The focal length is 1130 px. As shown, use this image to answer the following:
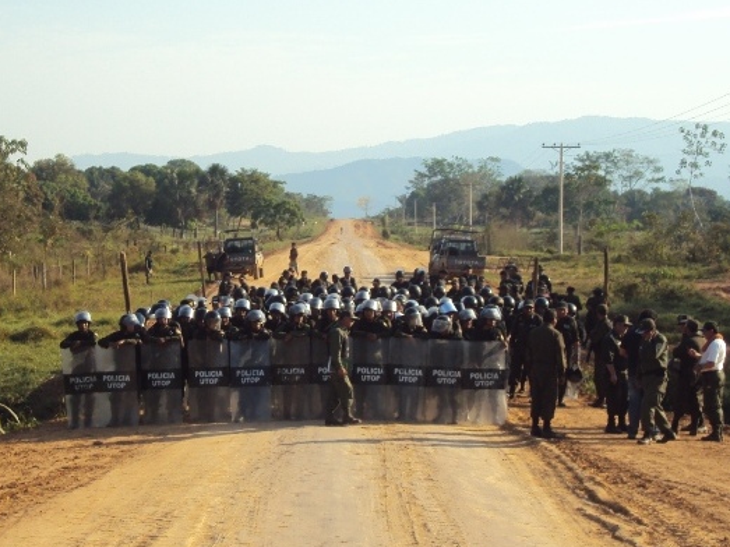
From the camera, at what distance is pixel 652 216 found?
6422cm

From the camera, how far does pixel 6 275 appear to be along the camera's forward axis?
149 ft

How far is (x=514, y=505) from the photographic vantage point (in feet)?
37.7

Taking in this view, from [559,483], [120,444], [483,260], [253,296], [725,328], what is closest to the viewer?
[559,483]

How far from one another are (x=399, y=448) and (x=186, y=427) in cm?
403

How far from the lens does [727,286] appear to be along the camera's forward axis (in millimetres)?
44872

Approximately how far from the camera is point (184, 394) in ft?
58.5

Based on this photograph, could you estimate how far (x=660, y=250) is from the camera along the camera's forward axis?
56.7 meters

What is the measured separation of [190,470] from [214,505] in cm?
199

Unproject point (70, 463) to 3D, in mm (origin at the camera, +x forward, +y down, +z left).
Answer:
(14444, 2439, 3770)

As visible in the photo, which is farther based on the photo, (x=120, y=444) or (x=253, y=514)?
(x=120, y=444)

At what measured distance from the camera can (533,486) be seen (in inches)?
495

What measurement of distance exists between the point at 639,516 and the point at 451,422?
6195 mm

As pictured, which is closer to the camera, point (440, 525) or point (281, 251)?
point (440, 525)

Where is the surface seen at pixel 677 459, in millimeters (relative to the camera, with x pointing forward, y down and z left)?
(14421, 2381, -3995)

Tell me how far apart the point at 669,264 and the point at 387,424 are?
4117 cm

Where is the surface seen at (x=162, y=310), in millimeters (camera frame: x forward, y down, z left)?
(17604, 576, 3153)

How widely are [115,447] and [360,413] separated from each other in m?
3.80

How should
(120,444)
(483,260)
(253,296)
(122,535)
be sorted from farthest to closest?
(483,260) → (253,296) → (120,444) → (122,535)

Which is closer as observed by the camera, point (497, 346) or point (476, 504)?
point (476, 504)

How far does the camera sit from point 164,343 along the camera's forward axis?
17.2 meters

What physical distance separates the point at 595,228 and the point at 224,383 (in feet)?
206

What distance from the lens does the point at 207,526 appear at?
1017 centimetres
